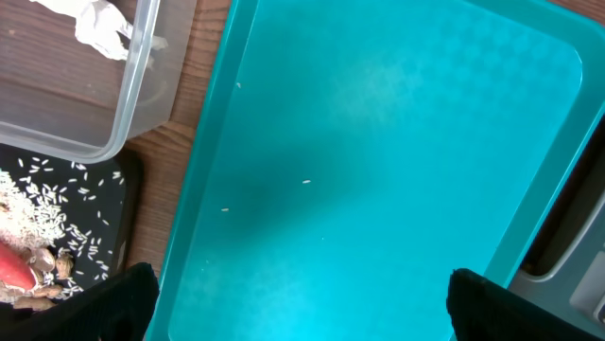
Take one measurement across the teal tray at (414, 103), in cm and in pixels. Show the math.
Physical span ≈ 31.9 cm
Edges: (188, 170), (570, 170)
Apparent span = 570 − 188 = 382 px
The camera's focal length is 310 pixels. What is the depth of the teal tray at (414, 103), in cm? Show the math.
Distance from the camera = focal length × physical span ÷ apparent span = 310 × 31.9 ÷ 382 = 25.9 cm
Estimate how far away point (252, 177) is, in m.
0.261
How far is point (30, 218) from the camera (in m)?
0.261
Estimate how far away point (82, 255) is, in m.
0.272
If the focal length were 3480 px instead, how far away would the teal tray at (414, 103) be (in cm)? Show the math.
Distance from the camera = focal length × physical span ÷ apparent span = 3480 × 31.9 ÷ 382 = 290.6 cm
